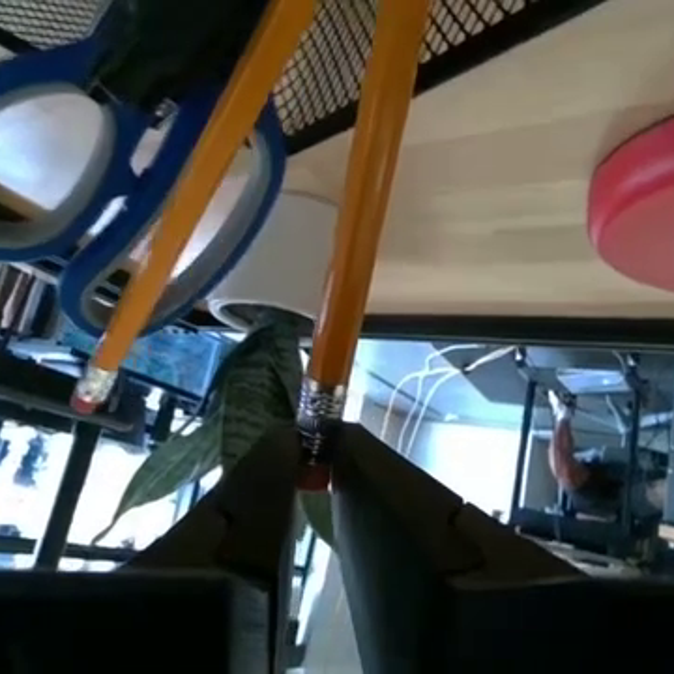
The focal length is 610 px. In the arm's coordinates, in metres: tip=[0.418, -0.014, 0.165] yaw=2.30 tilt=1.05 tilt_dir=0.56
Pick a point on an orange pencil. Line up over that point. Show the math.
Orange pencil: pixel (367, 206)
Where the gripper would land: above the picture
Gap right in the picture ≈ -0.003 m
Gap up in the picture ≈ 0.019 m (measured parallel to the ground, though from here the point appears below the landing spot)
Picture right, in the arm's axes = (cos(yaw), sin(yaw)) = (cos(2.30), sin(2.30)) = (-0.666, 0.746)
Picture up, in the arm's axes = (-sin(yaw), cos(yaw)) = (-0.746, -0.666)
Move = gap right × picture right + gap up × picture up = -0.003 × (-0.666, 0.746) + 0.019 × (-0.746, -0.666) = (-0.012, -0.015) m
New position = tip + move = (0.418, -0.014) + (-0.012, -0.015) = (0.406, -0.029) m
Distance to move = √((-0.012)² + (-0.015)²) = 0.019 m
Lined up to begin with (within 0.02 m)? 0.019 < 0.02, so yes
